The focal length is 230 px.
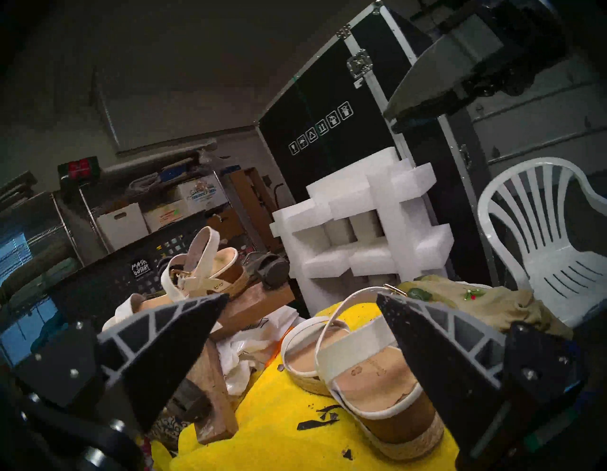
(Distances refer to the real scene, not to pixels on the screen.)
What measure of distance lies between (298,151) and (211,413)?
138.3 cm

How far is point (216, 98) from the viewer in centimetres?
297.3

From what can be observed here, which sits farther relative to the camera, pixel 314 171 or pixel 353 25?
pixel 314 171

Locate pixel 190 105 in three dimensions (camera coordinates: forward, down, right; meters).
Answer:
(2.693, -1.616, -1.404)

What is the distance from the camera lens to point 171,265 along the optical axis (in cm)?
32.2

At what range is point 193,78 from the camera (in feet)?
8.702

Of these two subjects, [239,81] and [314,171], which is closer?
[314,171]

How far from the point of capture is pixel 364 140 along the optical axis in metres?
1.111

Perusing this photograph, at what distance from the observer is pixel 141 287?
581mm

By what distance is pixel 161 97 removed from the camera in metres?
2.465

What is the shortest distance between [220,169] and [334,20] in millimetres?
2535

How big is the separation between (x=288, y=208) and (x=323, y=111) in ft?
1.795

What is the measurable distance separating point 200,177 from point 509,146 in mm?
3294

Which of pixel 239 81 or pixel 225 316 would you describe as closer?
pixel 225 316

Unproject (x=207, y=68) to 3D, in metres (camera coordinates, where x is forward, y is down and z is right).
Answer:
(2.645, -2.091, -1.200)

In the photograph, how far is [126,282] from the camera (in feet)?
1.822

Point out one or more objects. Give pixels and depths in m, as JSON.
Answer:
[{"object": "sandal", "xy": [355, 358], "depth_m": 0.133}]

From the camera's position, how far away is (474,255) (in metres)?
0.967
